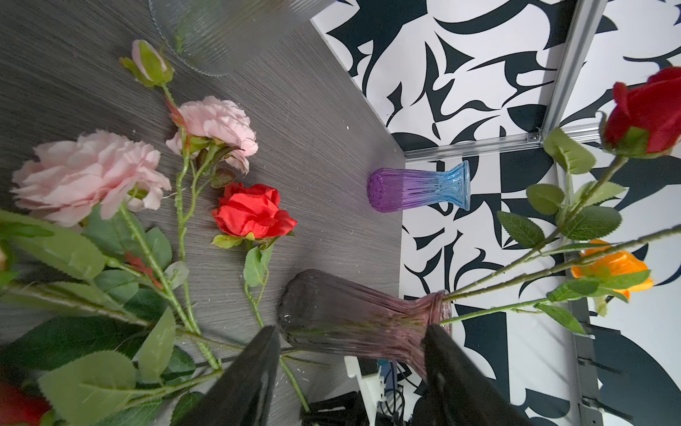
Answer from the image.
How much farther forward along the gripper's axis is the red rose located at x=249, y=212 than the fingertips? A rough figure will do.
15 cm
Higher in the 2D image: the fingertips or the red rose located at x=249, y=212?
the red rose located at x=249, y=212
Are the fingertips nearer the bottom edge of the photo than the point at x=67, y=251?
yes
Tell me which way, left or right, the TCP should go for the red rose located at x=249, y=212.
left
